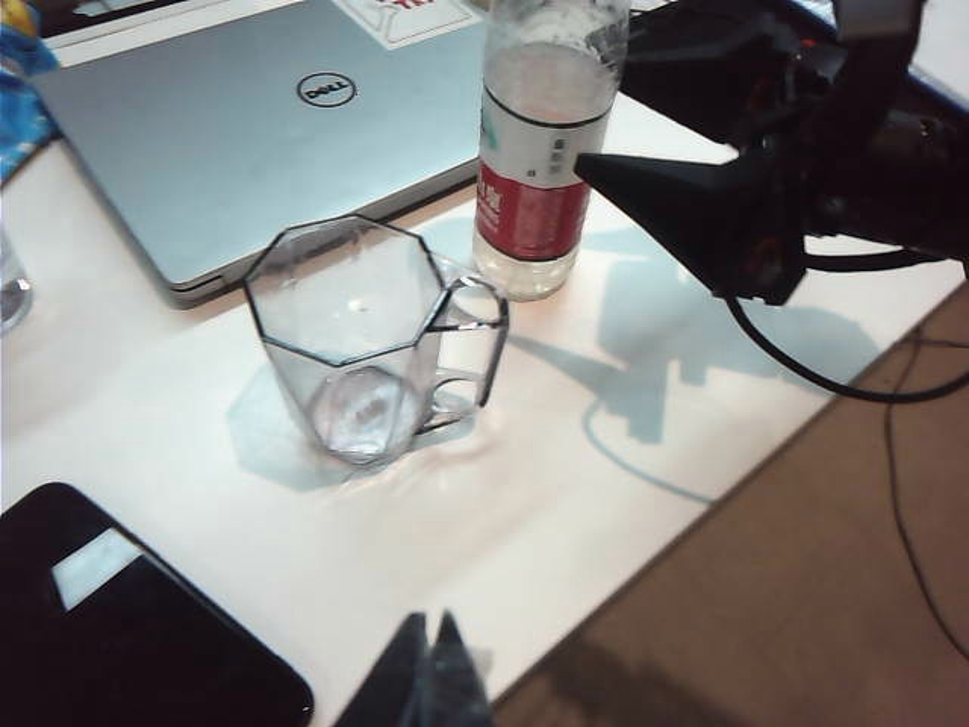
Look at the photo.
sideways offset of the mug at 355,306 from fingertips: left: 60 millimeters
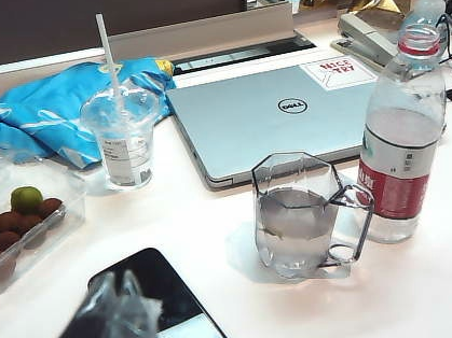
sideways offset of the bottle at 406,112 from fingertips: right: 218 millimeters
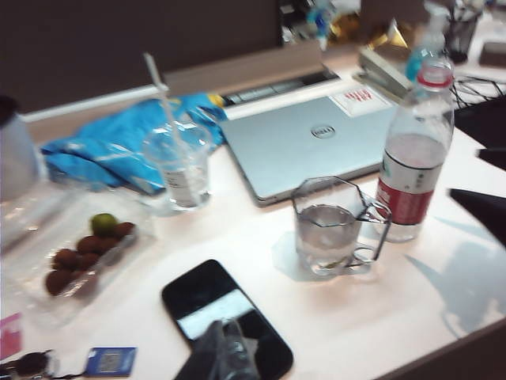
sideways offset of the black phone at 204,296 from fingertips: left: 58 millimeters
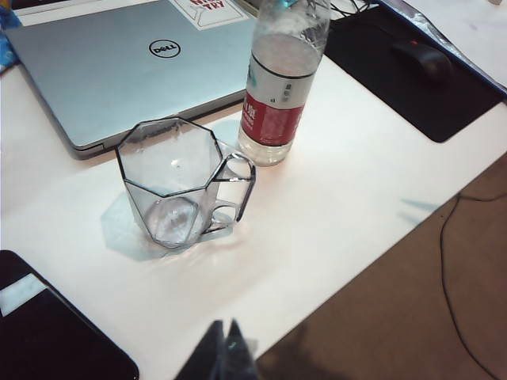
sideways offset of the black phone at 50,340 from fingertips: left: 149 millimeters
